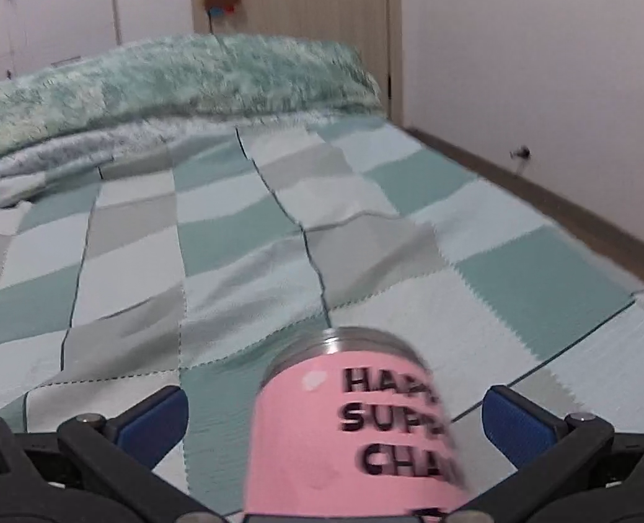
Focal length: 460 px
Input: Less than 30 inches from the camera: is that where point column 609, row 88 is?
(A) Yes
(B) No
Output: B
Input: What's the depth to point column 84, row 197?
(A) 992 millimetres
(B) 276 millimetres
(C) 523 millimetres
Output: C
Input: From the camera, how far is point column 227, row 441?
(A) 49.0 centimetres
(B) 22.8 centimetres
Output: B
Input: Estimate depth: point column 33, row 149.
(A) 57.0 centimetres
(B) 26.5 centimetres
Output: A
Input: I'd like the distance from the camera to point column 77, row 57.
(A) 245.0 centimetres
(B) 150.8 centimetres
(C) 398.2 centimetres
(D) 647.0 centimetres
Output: B
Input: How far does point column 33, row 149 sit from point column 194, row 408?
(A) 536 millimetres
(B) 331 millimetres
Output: A
